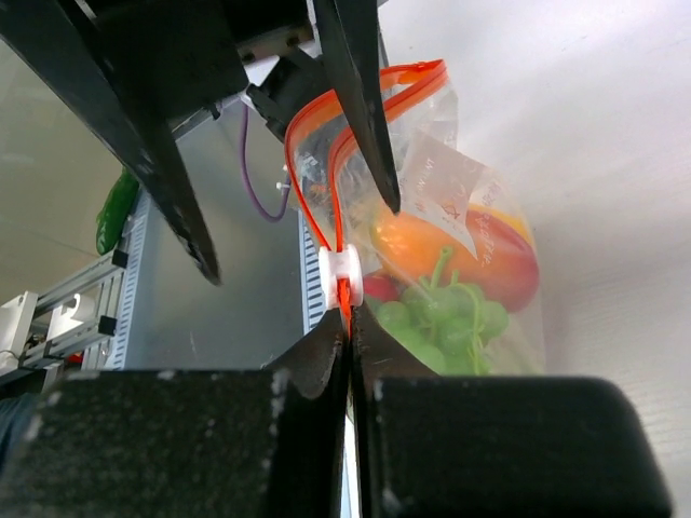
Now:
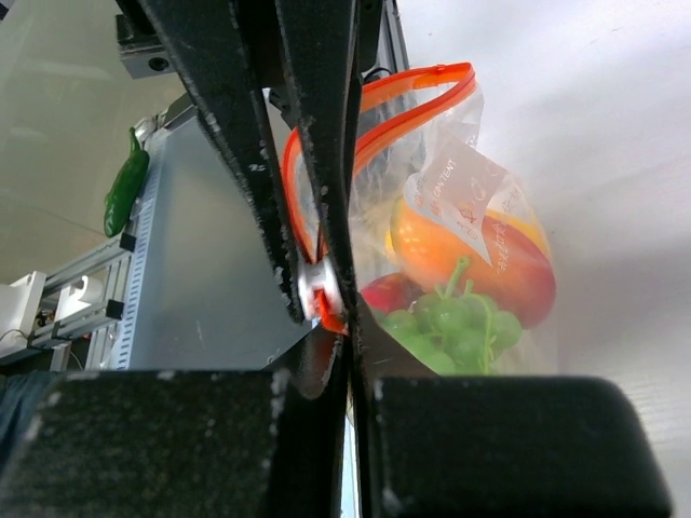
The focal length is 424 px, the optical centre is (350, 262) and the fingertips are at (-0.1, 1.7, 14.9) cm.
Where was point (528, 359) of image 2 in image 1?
[516, 346]
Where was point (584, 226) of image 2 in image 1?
[564, 222]
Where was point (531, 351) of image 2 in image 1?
[519, 337]
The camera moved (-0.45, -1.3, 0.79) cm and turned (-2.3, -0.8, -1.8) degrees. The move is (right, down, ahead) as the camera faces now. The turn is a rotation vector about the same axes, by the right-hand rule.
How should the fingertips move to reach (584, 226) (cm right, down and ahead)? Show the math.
Same point in image 1: (564, 222)
Lens distortion: small
With the camera's turn undone = (564, 222) rotated by (2.3, 0.8, 1.8) degrees = (574, 211)
Parallax in y = 211 - 226 = -15 px
Pixels from centre = 211 - 262 = -51 px
Depth = (focal length · move down - pixels from centre · move ahead) / parallax = (424 · (-1.3) - (-51) · 0.79) / (-15) = (-551.2 - (-40.29)) / (-15) = -510.91 / (-15) = 34.1 cm
Right of the camera ≈ 19.0 cm
Down from the camera ≈ -2.9 cm
From the fingertips = (right, down, depth) - fingertips = (19.0, -2.9, 34.1) - (-0.1, 1.7, 14.9) = (19.1, -4.6, 19.2) cm
Would closing now pinch that exact spot? no
